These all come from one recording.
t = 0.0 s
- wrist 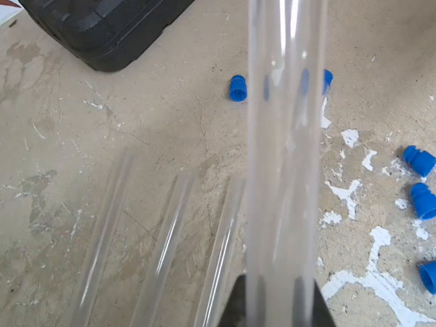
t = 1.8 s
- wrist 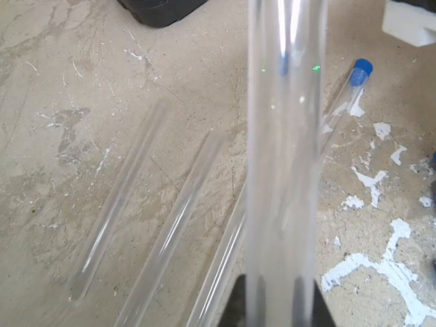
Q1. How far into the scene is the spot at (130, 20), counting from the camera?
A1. 35.9 centimeters

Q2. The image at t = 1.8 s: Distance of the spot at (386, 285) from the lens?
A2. 20.3 centimeters

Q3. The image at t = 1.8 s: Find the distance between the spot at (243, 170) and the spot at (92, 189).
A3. 12.1 centimeters

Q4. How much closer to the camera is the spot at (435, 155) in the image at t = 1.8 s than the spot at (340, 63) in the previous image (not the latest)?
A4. 5.5 centimeters

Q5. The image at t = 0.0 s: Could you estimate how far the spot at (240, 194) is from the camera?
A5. 25.7 centimeters

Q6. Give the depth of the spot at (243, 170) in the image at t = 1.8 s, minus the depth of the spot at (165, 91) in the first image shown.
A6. -6.4 centimeters

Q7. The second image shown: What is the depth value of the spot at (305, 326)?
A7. 6.8 centimeters

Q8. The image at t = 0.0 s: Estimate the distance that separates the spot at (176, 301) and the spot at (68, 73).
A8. 25.8 centimeters

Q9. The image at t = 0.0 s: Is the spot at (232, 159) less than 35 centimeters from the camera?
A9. yes

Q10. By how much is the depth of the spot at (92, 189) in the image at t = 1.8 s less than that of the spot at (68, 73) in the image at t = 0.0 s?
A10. 8.9 centimeters

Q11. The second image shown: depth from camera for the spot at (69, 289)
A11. 25.5 centimeters

